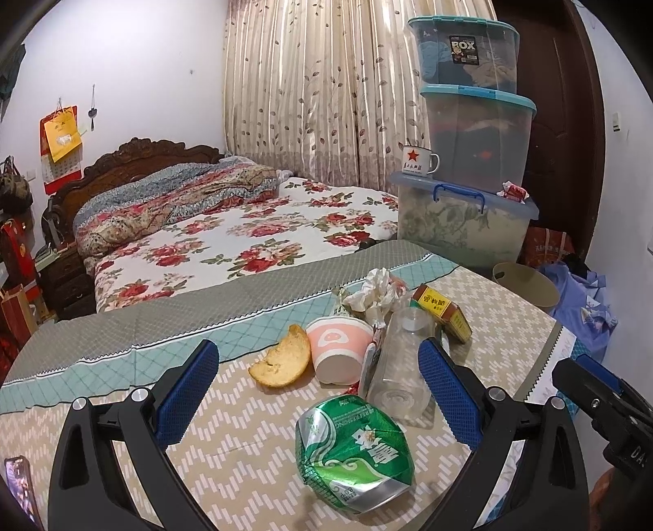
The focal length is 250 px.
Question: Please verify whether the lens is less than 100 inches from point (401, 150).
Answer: Yes.

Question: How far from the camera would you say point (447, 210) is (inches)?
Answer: 24.8 inches.

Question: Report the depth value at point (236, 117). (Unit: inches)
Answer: 76.2 inches.

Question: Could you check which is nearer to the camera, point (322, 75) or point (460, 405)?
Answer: Point (460, 405).

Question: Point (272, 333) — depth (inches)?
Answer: 14.1 inches.

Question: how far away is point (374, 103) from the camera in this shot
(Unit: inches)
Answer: 46.7 inches.

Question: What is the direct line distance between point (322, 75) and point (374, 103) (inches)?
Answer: 17.8 inches.

